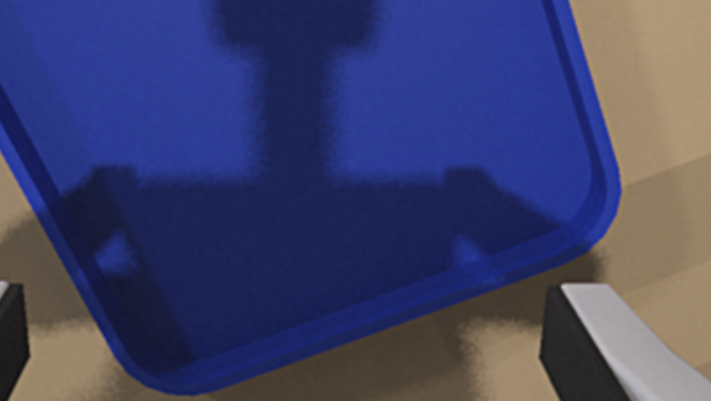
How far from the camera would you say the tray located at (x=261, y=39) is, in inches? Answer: 9.3 in from the camera.
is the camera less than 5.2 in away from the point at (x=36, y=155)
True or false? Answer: False
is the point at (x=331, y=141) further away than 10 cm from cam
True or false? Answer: True
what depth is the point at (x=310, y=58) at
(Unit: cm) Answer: About 23.9 cm from the camera.
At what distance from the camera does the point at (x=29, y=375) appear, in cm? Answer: Maybe 27.3 cm.
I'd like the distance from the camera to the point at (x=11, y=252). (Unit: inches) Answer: The point at (x=11, y=252) sits about 10.1 in away.
